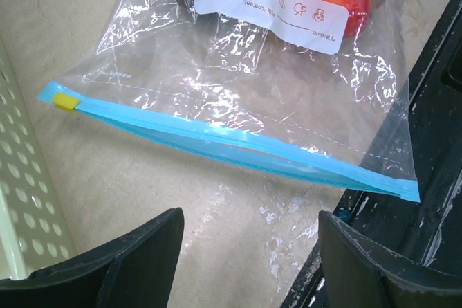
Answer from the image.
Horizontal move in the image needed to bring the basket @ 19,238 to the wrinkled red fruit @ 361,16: right.
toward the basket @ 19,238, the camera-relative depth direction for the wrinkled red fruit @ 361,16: closer
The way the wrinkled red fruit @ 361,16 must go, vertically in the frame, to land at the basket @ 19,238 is down.
